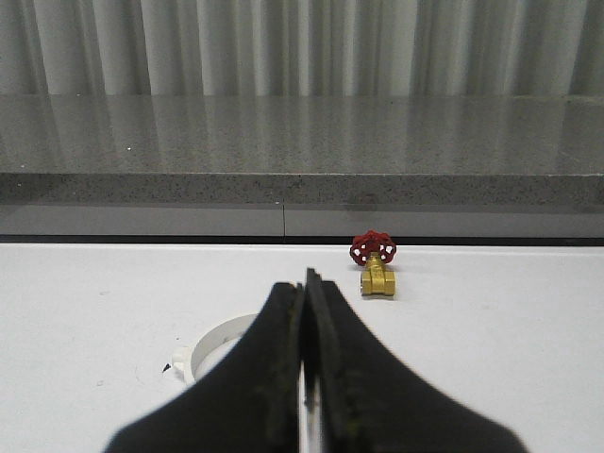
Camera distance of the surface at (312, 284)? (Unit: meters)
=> 0.121 meters
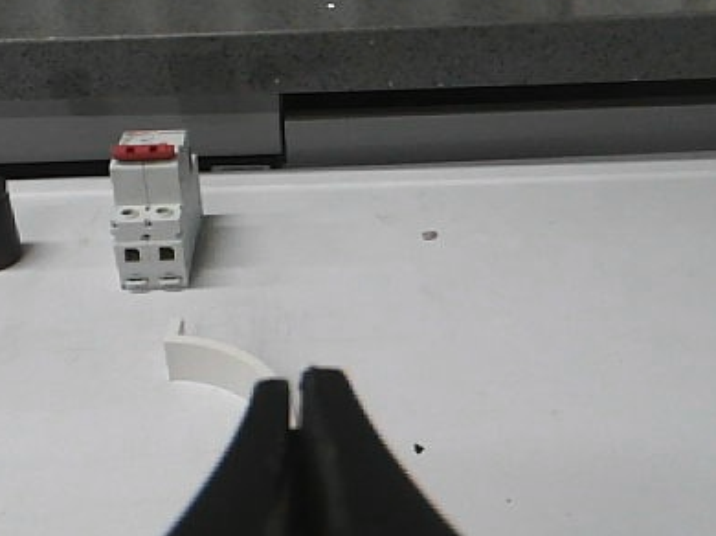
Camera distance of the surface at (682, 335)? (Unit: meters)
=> 0.435 meters
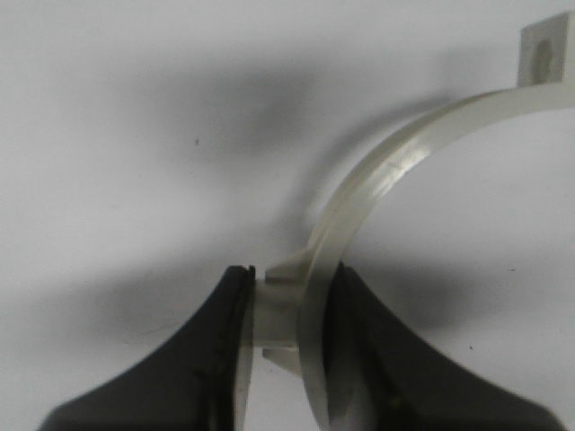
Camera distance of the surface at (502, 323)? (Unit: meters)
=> 0.173 meters
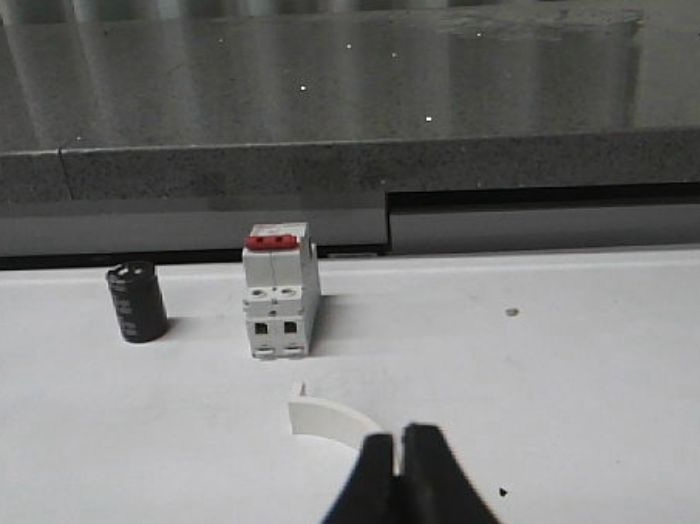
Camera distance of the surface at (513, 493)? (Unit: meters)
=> 0.355 meters
